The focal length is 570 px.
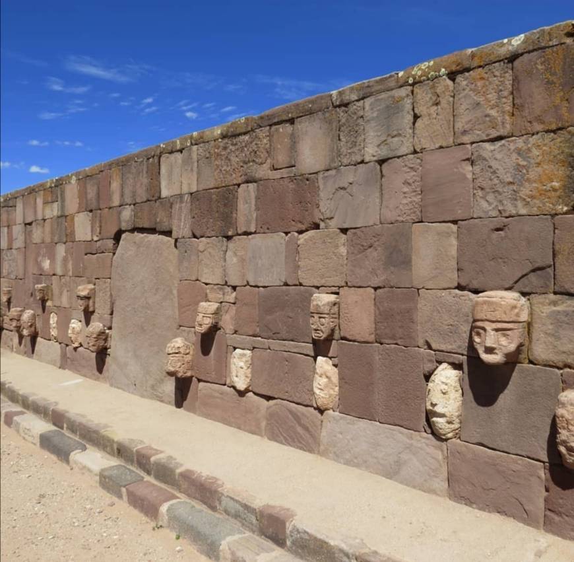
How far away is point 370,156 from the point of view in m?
4.77

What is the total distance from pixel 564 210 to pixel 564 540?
209 cm

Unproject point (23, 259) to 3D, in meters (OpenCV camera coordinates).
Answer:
(-5.24, -0.42, 11.27)

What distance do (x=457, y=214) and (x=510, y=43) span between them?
1.21 m

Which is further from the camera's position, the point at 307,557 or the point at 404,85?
the point at 404,85

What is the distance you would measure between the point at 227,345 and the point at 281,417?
1099mm

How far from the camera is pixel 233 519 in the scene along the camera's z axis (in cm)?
425

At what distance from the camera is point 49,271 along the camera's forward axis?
1025cm

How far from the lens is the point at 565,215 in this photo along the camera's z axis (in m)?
3.66

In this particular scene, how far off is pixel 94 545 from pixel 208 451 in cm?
131

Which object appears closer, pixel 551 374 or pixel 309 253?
pixel 551 374

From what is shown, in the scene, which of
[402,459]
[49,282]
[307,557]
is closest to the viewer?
[307,557]

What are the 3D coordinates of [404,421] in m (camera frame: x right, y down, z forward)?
(0.93, 1.12, 4.50)

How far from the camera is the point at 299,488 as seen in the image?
4434 mm

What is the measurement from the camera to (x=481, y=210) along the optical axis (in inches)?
159

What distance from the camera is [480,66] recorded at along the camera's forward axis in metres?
4.06

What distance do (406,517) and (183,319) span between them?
3828 mm

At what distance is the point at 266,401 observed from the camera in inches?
227

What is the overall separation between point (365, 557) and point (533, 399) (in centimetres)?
152

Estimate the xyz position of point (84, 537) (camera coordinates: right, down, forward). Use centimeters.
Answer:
(-162, 205, 454)

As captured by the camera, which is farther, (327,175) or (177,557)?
(327,175)

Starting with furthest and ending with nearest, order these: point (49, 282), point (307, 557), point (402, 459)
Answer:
point (49, 282) > point (402, 459) > point (307, 557)

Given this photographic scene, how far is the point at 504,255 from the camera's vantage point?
392cm
